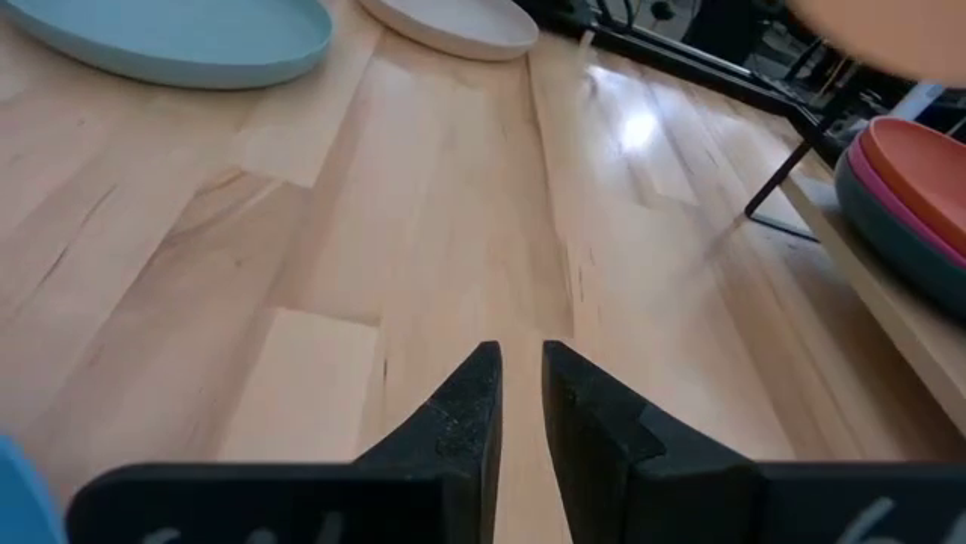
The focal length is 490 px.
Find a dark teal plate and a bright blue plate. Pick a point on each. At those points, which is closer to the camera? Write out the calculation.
Dark teal plate: pixel (938, 278), depth ≈ 26.4 cm
Bright blue plate: pixel (209, 44), depth ≈ 30.5 cm
Compare the depths: 26.4 < 30.5
Answer: dark teal plate
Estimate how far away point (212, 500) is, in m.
0.03
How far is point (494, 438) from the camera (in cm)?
7.8
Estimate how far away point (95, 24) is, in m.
0.28
